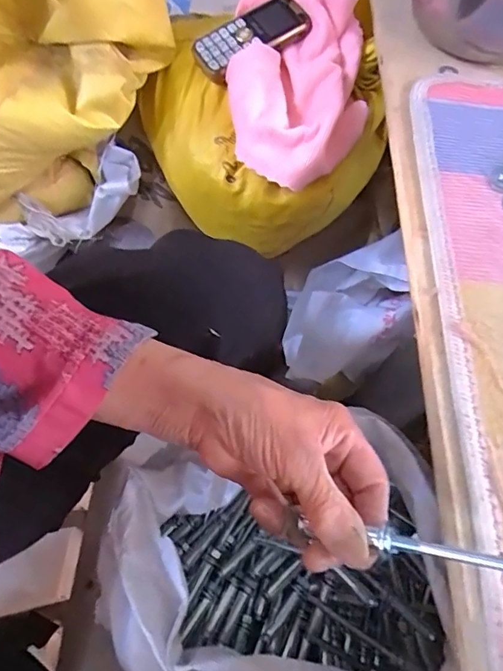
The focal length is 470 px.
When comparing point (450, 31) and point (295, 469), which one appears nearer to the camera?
point (295, 469)

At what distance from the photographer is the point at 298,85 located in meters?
0.480

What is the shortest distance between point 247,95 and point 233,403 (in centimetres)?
34.7

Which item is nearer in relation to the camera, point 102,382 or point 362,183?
point 102,382

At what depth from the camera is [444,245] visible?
1.138 ft

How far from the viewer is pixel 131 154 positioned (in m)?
0.554

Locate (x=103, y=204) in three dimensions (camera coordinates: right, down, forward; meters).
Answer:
(-0.183, -0.161, 0.573)

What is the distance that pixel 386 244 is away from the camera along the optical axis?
54.9 cm

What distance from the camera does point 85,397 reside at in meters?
0.297

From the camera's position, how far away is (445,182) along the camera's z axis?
376 millimetres

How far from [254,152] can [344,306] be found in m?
0.255

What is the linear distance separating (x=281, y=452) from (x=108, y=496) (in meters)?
0.564

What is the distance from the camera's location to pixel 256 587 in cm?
45.5

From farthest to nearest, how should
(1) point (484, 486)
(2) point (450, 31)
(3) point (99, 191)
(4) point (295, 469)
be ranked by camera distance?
(3) point (99, 191) > (2) point (450, 31) > (1) point (484, 486) > (4) point (295, 469)

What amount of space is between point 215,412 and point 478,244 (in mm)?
233

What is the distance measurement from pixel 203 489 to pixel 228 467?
136 millimetres

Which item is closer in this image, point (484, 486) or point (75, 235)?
point (484, 486)

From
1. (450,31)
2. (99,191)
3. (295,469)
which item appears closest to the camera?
(295,469)

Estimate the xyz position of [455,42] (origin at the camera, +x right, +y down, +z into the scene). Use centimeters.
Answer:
(19.6, -28.2, 43.7)

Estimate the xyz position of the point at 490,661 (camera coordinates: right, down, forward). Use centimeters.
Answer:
(12.1, 16.4, 25.2)

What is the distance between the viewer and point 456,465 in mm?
288

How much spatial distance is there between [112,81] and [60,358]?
31.9cm

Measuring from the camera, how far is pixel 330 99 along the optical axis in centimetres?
44.9
